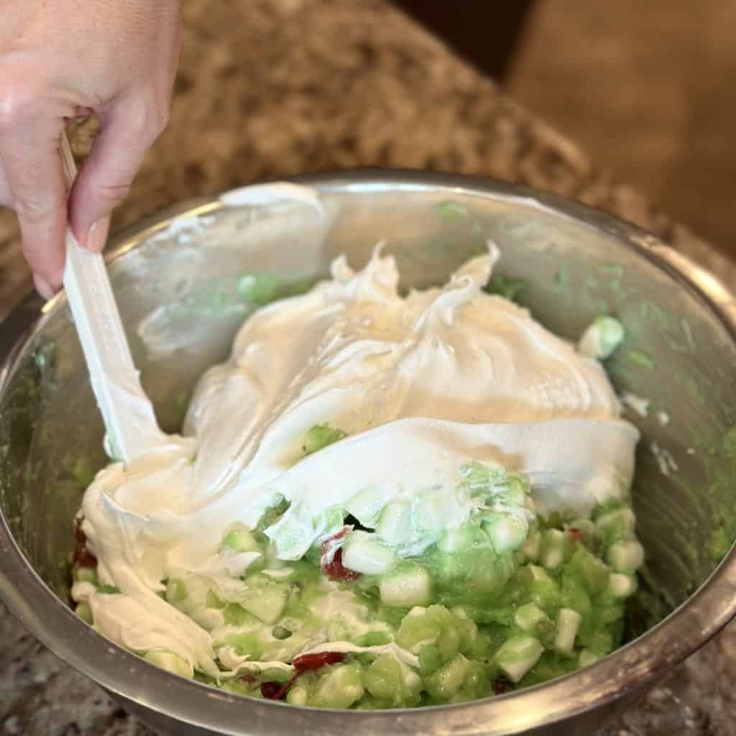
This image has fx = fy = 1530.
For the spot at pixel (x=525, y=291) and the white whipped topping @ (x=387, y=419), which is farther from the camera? The spot at pixel (x=525, y=291) sits farther back.
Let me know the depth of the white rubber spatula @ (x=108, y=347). Depth: 62.1 centimetres.
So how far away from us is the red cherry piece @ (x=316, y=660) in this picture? Somewhere near 56.8 centimetres.
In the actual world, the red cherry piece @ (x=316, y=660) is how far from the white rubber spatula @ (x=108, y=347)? It comes to 15.5 centimetres.
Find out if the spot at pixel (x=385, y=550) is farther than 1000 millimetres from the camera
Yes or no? No
